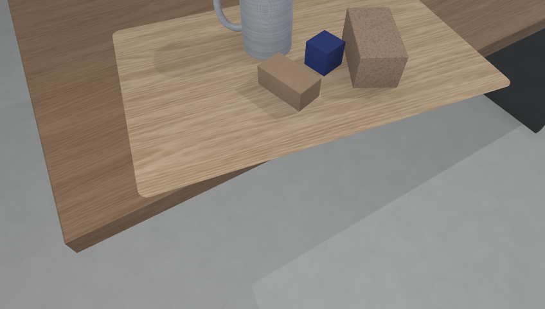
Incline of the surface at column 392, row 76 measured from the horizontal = 90°
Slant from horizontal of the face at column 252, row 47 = 90°
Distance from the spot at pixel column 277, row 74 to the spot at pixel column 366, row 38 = 12.3 centimetres
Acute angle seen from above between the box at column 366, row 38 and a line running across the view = 89°
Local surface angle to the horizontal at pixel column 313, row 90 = 90°
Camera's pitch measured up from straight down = 36°
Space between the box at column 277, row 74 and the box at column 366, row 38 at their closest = 4.8 centimetres
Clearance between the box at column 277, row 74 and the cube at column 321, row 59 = 3.4 centimetres
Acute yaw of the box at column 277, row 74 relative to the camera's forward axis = 45°
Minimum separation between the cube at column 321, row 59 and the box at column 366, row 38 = 0.8 centimetres
